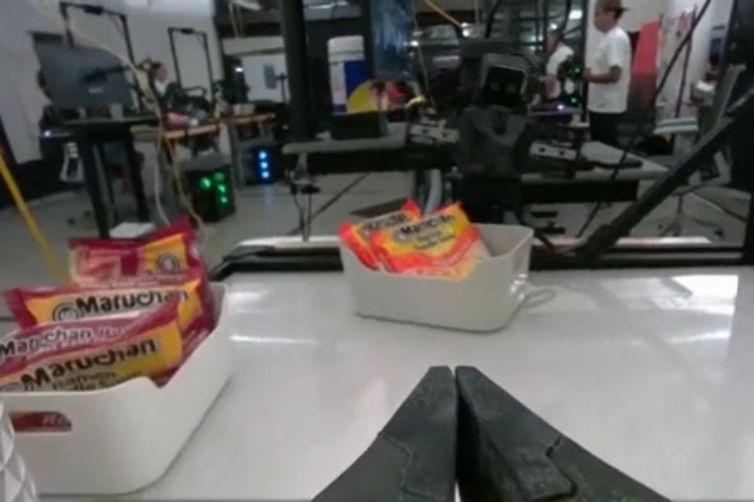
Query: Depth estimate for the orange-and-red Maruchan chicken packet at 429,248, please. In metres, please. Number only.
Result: 0.590
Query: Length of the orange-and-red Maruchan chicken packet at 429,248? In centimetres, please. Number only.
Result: 10.5
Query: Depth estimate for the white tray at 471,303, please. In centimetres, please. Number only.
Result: 54.8
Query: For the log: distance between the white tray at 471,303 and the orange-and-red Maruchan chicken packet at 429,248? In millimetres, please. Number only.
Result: 83
